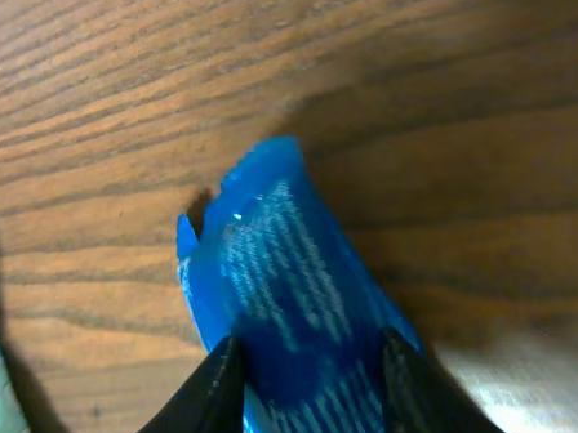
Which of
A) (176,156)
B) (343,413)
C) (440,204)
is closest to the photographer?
(343,413)

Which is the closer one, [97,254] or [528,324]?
[528,324]

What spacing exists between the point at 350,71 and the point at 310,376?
79mm

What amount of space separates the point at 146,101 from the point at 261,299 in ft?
0.276

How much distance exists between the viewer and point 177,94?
0.439 ft

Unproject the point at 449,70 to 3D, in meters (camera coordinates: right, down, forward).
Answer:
(0.041, -0.037, 0.104)

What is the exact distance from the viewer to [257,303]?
0.296 feet

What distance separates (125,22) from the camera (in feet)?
0.459

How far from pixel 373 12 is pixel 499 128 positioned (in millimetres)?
45

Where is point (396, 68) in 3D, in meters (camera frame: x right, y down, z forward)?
(0.028, -0.039, 0.109)

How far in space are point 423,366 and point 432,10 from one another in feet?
0.283

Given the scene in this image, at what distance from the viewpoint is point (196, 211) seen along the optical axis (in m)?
0.133

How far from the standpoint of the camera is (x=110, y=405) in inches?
5.94

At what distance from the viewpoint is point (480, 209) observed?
0.103 m

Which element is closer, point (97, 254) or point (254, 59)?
point (254, 59)

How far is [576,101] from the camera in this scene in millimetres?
95

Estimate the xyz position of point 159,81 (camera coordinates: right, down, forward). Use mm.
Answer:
(-42, -44, 136)

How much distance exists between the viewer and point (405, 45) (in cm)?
10.8

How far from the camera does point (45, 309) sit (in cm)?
16.0

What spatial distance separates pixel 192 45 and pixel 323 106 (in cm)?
4.8

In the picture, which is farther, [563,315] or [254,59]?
[254,59]

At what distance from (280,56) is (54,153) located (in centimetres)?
9.2

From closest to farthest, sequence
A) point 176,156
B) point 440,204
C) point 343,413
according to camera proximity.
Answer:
1. point 343,413
2. point 440,204
3. point 176,156
